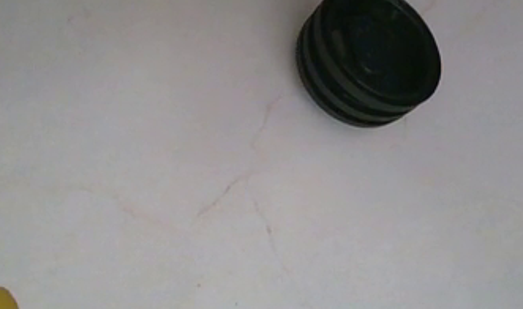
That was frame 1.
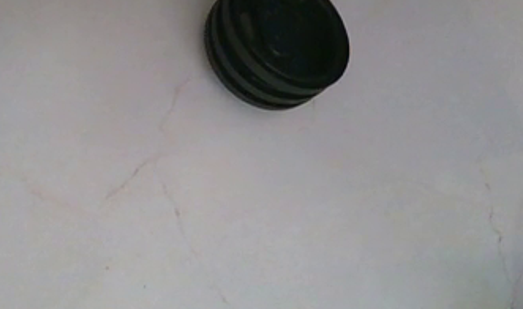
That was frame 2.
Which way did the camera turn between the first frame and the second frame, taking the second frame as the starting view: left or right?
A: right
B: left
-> B
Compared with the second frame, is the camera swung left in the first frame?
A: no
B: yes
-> B
